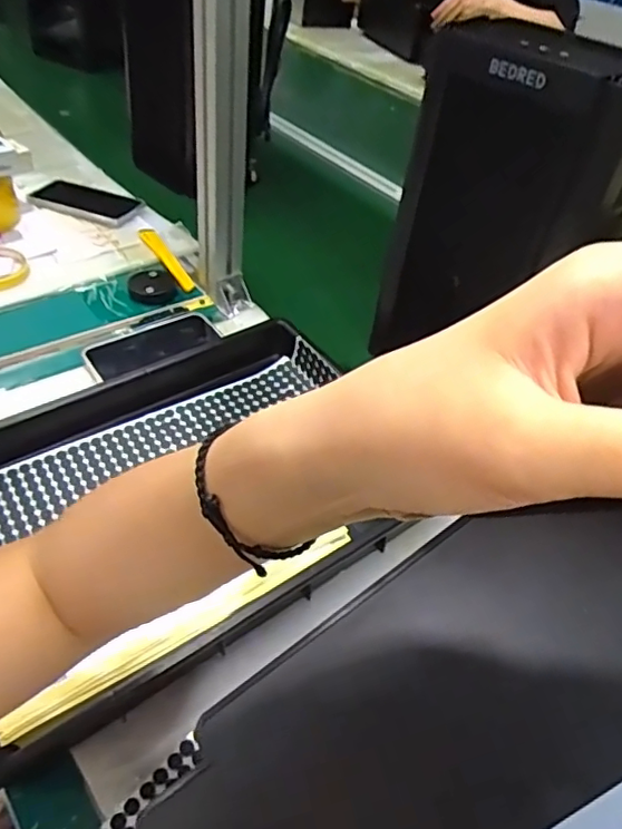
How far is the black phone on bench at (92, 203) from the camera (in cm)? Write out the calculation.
Opposite edges: (33, 191), (134, 216)
Real size ≈ 15.8 cm
Size in pixels = sqrt((134 - 33)^2 + (216 - 191)^2) = 104 px
Focal length ≈ 630 px
Depth = focal length * real size / size in pixels = 630 * 15.8 / 104 = 95.7 cm
